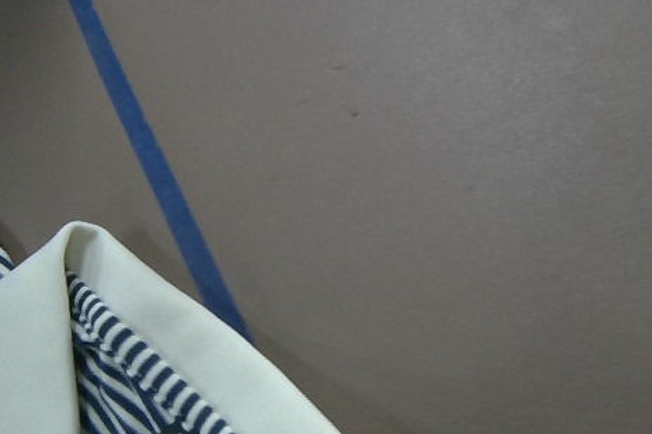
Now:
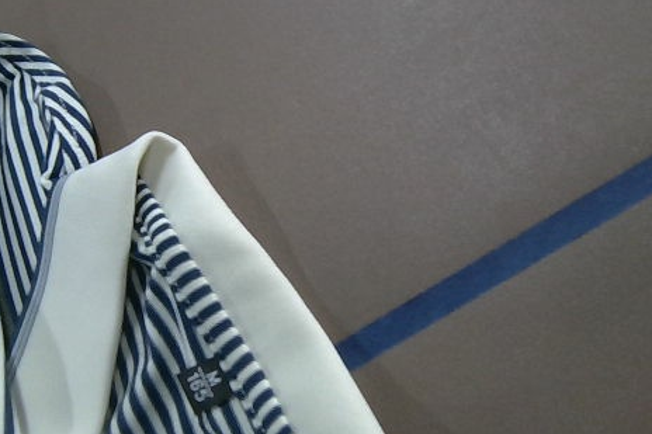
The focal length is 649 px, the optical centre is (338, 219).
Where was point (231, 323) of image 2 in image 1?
moved
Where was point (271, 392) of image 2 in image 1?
moved
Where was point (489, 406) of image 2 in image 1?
out of view
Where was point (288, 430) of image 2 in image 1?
moved
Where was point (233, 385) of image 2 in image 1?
moved
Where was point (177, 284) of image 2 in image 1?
moved
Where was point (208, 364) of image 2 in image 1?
moved
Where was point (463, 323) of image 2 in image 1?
out of view
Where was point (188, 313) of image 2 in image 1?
moved
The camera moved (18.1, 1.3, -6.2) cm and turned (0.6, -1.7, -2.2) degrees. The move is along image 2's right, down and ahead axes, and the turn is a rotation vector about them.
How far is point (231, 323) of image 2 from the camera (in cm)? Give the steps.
In image 1: it moved, so can't triangulate
Estimated depth ≈ 19.4 cm
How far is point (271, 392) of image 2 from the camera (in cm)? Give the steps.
In image 1: it moved, so can't triangulate
Estimated depth ≈ 18.3 cm
